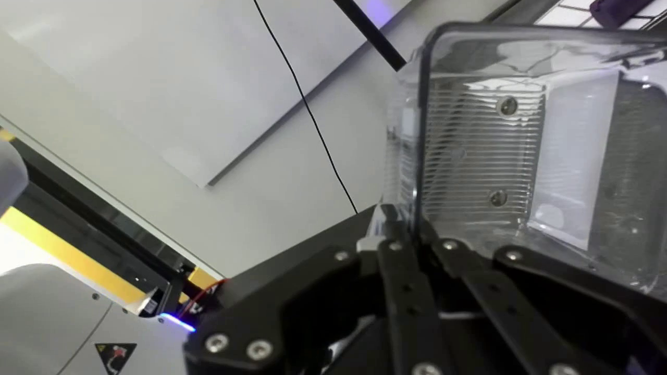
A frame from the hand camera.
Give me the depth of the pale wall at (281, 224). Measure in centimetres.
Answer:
Close to 124 centimeters.
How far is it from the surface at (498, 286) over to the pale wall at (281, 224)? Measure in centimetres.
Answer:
About 117 centimeters.
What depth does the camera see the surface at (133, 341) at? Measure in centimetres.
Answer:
It's roughly 39 centimeters from the lens.
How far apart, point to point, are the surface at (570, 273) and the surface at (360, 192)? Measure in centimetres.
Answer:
Just about 102 centimeters.
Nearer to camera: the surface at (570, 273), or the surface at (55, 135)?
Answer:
Should be the surface at (570, 273).
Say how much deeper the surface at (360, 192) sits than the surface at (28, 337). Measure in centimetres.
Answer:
Roughly 78 centimeters farther from the camera.
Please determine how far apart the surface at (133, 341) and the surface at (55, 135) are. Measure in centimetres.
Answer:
Approximately 98 centimeters.
